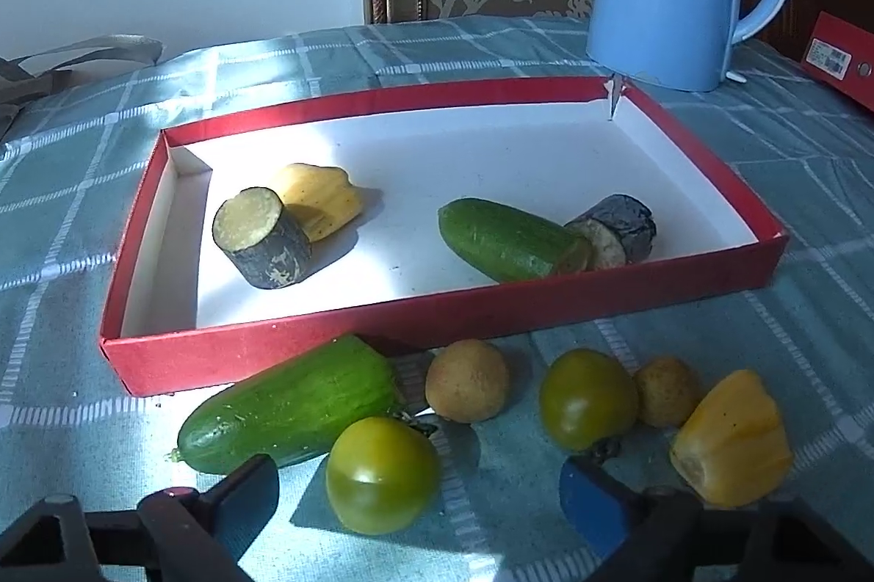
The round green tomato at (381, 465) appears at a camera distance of 6.0 inches.
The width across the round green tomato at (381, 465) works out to 1.3 inches.
